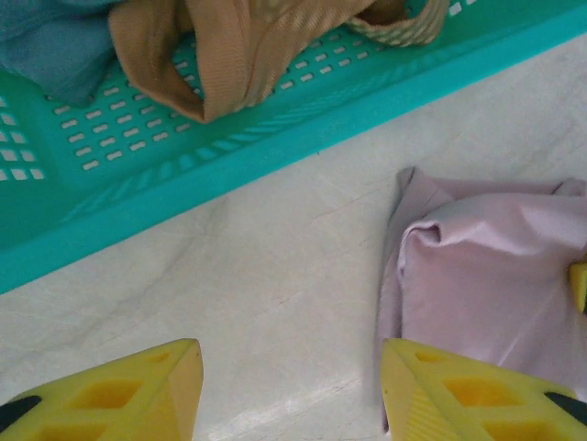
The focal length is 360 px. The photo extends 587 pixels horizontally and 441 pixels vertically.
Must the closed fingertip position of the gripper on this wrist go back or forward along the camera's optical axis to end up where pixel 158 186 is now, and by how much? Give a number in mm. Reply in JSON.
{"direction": "forward", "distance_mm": 41}

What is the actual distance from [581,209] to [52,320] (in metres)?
0.402

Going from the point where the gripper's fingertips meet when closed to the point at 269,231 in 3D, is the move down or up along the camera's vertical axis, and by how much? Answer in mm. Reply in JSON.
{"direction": "up", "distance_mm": 29}

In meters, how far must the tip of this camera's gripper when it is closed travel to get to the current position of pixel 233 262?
0.156

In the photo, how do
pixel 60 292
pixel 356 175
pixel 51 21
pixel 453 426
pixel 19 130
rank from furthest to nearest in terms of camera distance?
pixel 356 175, pixel 60 292, pixel 19 130, pixel 51 21, pixel 453 426

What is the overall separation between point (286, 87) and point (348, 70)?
0.047 metres

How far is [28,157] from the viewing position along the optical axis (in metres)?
0.196

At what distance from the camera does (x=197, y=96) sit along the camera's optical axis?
228 mm

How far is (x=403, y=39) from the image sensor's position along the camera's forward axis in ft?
0.777

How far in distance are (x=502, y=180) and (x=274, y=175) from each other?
0.187m

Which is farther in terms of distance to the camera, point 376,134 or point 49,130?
point 376,134

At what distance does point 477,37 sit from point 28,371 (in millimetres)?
343

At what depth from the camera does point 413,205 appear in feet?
0.892

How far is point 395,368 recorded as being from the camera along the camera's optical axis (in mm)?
82

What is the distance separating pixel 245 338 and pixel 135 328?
0.072 metres

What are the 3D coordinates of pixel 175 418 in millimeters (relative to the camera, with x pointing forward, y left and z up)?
(74, 23, -41)

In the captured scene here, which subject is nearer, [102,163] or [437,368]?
[437,368]

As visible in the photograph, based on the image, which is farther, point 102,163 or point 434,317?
point 434,317

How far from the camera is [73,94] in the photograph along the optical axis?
0.202 meters

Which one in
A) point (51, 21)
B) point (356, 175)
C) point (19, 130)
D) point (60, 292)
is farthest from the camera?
point (356, 175)

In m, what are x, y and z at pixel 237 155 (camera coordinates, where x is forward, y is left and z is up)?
(0.137, 0.019, 0.025)

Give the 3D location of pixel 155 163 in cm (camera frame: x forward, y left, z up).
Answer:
(22.2, 8.2, 3.6)

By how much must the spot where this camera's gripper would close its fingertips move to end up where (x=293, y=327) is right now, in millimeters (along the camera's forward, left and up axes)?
(162, -3, -40)

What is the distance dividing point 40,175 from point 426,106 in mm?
261

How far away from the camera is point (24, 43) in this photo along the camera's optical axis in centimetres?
17.8

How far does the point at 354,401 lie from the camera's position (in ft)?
0.878

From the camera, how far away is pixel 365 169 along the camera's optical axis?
262 mm
